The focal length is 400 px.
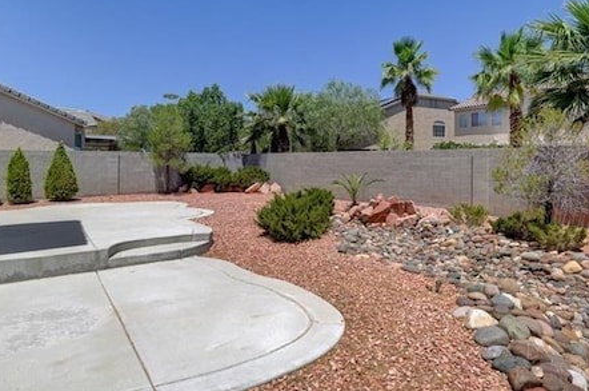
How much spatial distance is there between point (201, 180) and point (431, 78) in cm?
1237

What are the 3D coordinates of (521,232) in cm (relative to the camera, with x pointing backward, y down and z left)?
(-723, 69, -432)

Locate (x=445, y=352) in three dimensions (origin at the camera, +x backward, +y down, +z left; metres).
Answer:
(-3.42, 1.34, -1.31)

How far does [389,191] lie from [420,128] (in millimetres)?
18476

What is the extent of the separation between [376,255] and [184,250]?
3.12 m

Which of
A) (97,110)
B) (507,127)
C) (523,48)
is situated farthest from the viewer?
(97,110)

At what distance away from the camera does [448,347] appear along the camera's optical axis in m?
3.51

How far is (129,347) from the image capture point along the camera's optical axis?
3.41m

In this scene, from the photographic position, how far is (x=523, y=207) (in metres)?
9.05

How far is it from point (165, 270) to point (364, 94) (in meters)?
22.3

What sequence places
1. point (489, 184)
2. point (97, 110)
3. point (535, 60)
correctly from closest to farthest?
1. point (535, 60)
2. point (489, 184)
3. point (97, 110)

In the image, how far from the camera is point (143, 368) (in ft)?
10.0

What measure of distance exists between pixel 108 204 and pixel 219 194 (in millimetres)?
4779

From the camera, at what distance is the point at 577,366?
367 centimetres

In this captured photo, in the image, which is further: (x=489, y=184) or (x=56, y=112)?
(x=56, y=112)

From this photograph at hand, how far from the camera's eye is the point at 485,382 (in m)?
3.06

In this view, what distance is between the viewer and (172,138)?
1658 centimetres

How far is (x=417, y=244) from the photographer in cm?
753

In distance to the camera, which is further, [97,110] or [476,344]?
[97,110]

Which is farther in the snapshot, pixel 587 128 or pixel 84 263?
pixel 587 128

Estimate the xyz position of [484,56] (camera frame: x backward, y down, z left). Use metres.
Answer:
(-15.83, -5.93, -8.13)

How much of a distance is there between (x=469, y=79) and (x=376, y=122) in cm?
901

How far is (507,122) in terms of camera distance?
82.3 feet
